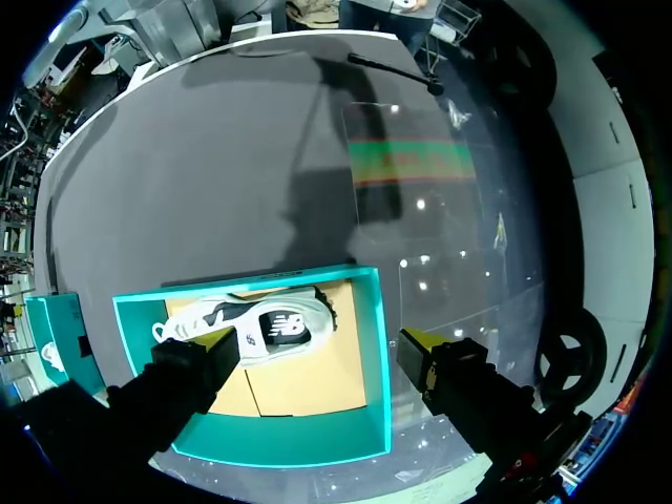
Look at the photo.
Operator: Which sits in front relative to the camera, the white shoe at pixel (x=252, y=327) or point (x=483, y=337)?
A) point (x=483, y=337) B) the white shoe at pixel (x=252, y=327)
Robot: B
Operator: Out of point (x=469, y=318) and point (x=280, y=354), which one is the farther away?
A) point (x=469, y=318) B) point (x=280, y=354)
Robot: A
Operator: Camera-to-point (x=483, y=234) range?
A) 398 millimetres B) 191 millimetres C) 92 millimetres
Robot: A
